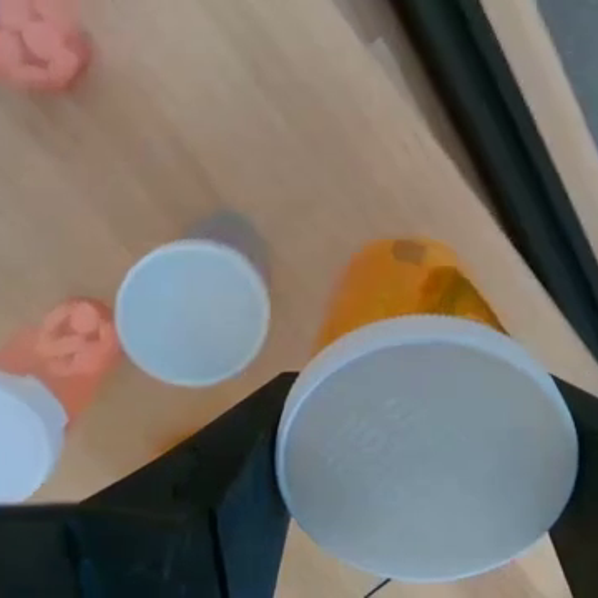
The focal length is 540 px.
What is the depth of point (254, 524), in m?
0.079
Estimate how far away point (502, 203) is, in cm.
19.3
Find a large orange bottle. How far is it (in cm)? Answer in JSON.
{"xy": [404, 359], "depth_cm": 7.6}
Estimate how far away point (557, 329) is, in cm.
17.6
